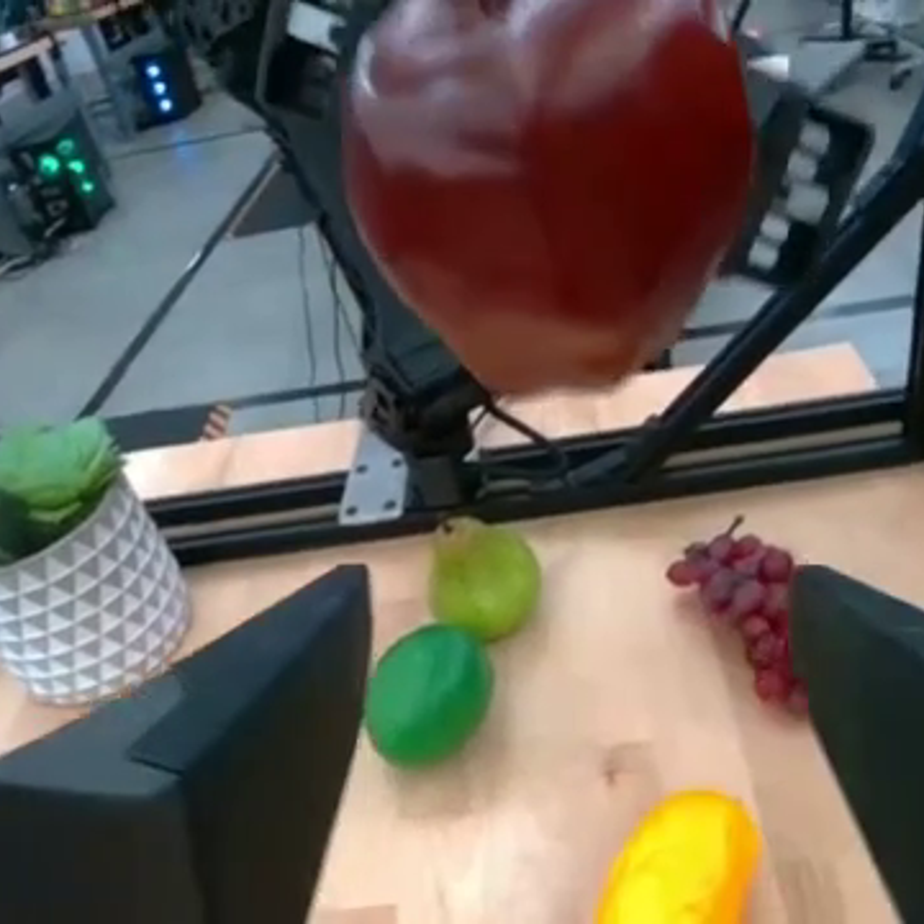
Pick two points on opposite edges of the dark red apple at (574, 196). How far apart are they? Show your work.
Real span ≈ 7.1 cm
Edges: (350, 196), (745, 196)
Apparent span = 745 - 350 = 395 px
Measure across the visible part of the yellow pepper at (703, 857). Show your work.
Real span ≈ 6.2 cm
Edges: (617, 857), (758, 857)
Apparent span = 758 - 617 = 141 px
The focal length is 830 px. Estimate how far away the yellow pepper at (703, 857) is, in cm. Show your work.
Distance = focal length · real span / apparent span = 830 · 6.2 / 141 = 36.5 cm
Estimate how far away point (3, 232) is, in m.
4.21
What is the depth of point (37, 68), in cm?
457.1
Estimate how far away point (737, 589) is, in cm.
48.4
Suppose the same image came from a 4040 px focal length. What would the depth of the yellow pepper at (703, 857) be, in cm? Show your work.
Distance = focal length · real span / apparent span = 4040 · 6.2 / 141 = 177.6 cm
